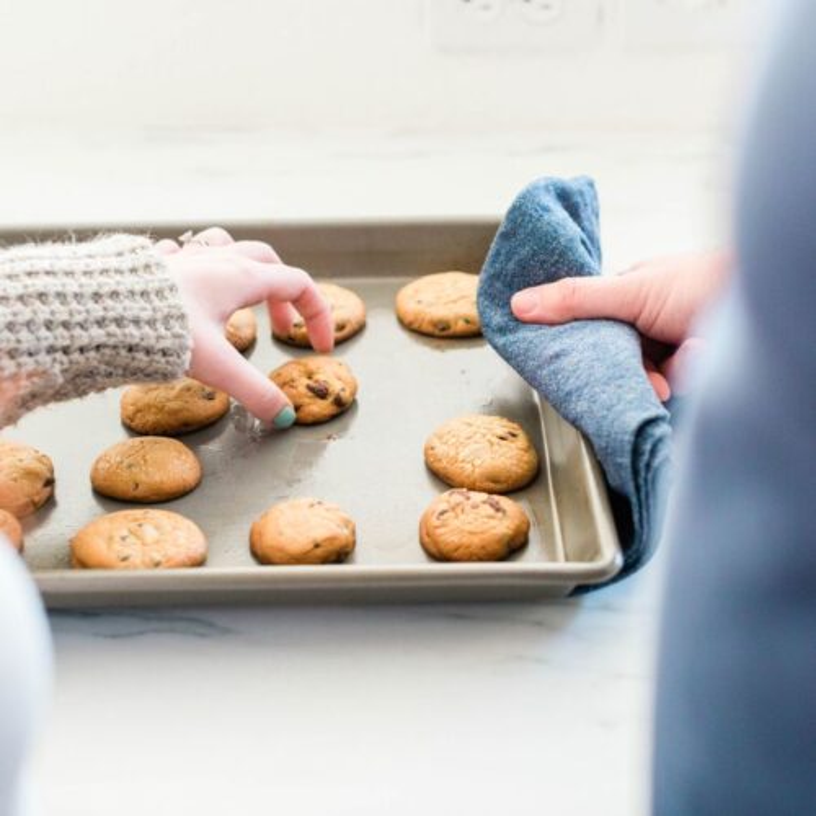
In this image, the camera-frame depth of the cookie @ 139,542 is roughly 94.5cm.
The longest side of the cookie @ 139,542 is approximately 6.9cm.
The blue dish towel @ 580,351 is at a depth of 99.5cm.
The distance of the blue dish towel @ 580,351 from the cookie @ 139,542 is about 25.5cm.
